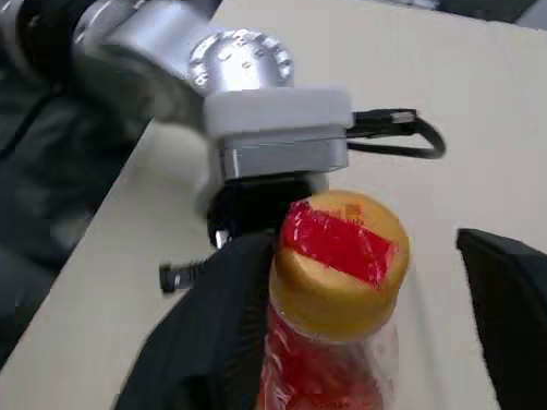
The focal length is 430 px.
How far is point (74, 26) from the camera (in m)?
0.251
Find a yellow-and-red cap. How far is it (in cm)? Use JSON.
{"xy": [340, 251], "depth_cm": 9.6}
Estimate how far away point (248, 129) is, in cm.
15.1
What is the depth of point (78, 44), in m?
0.240
